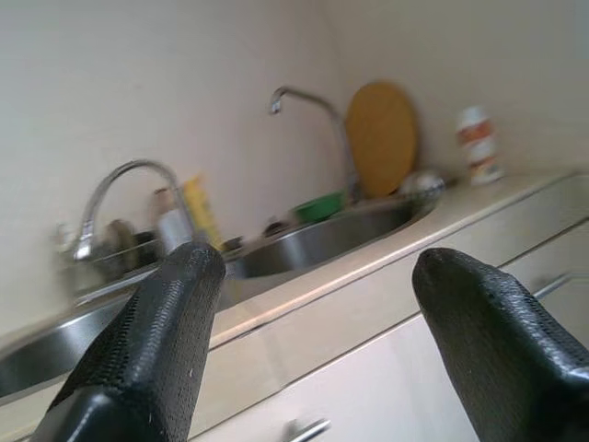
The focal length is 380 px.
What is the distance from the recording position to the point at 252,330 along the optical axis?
39.1 centimetres

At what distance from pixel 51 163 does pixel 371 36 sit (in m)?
0.80

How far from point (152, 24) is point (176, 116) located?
8.87 inches

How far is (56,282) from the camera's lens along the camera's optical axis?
2.669 feet

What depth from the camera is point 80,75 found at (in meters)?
0.85

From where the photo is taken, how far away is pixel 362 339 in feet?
1.42

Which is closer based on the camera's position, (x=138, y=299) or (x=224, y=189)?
(x=138, y=299)

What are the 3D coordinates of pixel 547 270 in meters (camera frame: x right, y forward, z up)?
(0.356, 0.531, -0.073)

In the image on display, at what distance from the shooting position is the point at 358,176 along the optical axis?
1.02 metres

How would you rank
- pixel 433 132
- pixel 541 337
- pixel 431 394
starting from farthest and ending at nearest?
1. pixel 433 132
2. pixel 431 394
3. pixel 541 337

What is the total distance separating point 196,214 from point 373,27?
0.61 meters

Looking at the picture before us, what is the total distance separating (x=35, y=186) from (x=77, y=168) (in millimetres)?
93

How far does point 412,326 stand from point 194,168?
2.171 feet

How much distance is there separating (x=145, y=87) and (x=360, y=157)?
22.20 inches

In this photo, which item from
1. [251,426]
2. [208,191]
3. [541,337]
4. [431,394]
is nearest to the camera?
[541,337]

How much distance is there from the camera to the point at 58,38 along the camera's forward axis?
32.81 inches

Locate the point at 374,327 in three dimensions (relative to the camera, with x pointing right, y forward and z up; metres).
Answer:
(0.090, 0.439, -0.127)

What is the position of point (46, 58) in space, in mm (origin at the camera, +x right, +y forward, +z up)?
(-559, 827, 358)

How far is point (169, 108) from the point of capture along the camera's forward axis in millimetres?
905

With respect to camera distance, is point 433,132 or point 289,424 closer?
point 289,424

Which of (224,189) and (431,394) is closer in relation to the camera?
(431,394)

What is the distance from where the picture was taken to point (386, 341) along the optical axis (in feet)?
1.46

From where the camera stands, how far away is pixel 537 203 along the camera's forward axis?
1.715 feet
